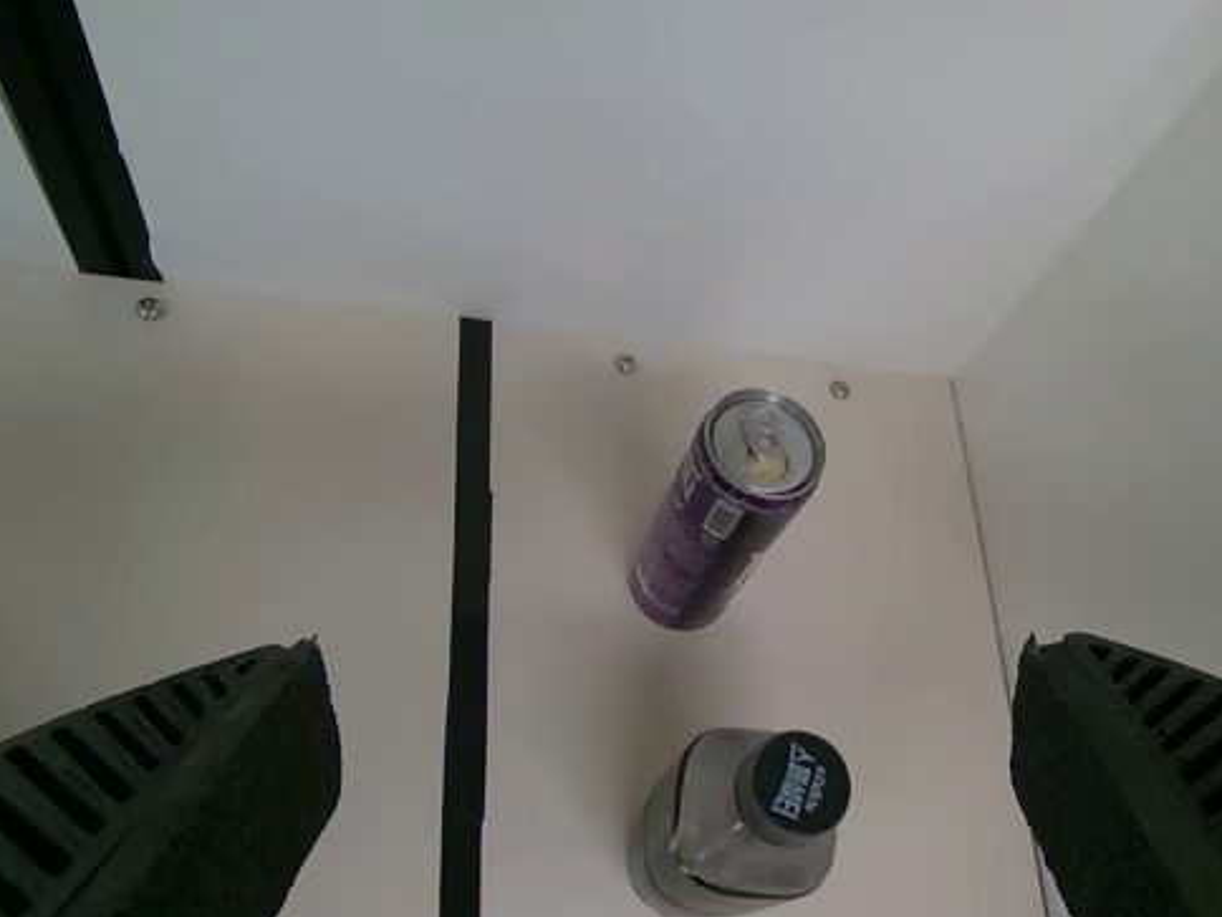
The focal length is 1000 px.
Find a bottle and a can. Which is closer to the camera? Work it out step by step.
Bottle: pixel (741, 817), depth ≈ 35.7 cm
Can: pixel (753, 463), depth ≈ 42.0 cm
Comparison: 35.7 < 42.0
Answer: bottle
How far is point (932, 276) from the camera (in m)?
0.586
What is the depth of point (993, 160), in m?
0.509
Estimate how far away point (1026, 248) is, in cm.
57.0
